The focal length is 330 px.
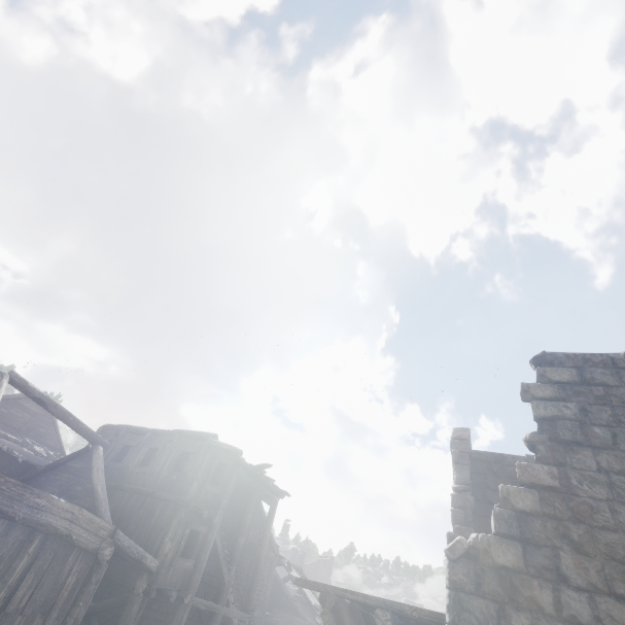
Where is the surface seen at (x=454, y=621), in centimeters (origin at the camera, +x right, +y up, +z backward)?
(205, -447, -480)

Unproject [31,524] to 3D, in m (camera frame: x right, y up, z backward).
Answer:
(-7.69, -5.81, -9.03)

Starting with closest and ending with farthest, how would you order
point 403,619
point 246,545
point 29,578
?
point 403,619, point 29,578, point 246,545

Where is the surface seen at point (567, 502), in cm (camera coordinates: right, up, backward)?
(409, -305, -530)

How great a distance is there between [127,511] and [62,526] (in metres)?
5.72

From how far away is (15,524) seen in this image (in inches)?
347

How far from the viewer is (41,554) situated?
9.17 m

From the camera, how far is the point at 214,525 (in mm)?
14972

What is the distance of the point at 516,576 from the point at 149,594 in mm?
12639

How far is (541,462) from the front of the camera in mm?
5787

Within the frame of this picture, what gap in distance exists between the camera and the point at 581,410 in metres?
6.15

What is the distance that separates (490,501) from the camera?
402 inches

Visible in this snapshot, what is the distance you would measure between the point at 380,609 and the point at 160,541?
11348 mm

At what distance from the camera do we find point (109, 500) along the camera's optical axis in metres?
15.5

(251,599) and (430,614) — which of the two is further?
(251,599)

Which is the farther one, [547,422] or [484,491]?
[484,491]

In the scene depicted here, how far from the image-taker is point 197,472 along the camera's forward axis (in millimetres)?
14743

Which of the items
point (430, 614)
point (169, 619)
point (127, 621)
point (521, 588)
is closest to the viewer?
point (521, 588)

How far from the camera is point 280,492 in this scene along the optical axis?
1924 cm

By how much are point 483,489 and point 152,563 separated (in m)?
11.7

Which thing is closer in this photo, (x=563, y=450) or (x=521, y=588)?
(x=521, y=588)

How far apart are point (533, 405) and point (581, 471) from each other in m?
1.24

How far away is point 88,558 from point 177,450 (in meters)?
5.97
